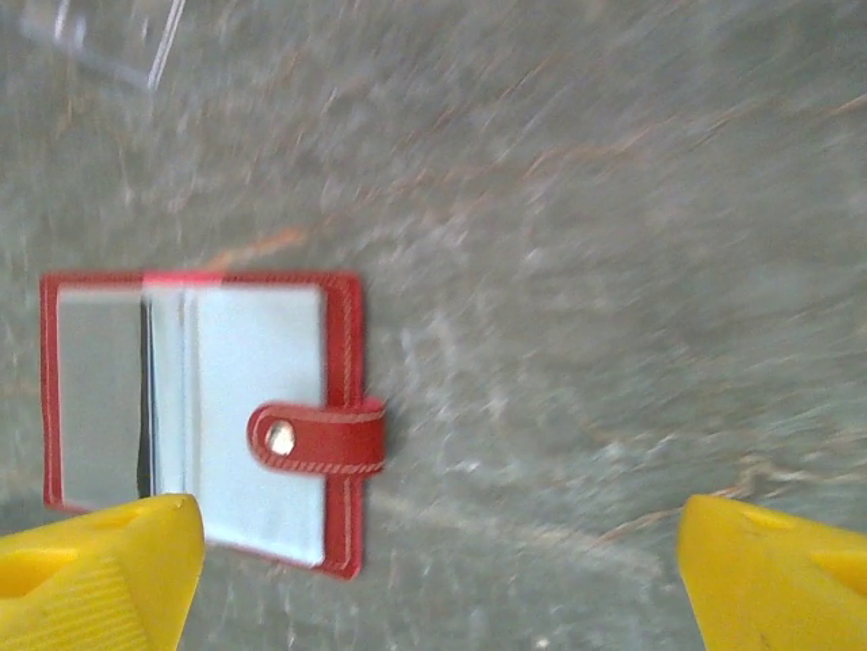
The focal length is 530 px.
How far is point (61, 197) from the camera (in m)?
0.23
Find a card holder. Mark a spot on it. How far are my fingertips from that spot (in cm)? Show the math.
Where the fingertips would meet: pixel (441, 520), depth ≈ 9.3 cm
Card holder: pixel (212, 387), depth ≈ 19.3 cm
Forward = object depth - fingertip depth = 19.3 - 9.3 = 10.0 cm
Right of the fingertips ≈ -8.4 cm
Down from the fingertips ≈ -1.1 cm
Total distance = √(forward² + right² + down²) = √(10.0² + (-8.4)² + (-1.1)²) = 13.1 cm
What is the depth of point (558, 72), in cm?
15.0
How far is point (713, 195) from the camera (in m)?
0.14
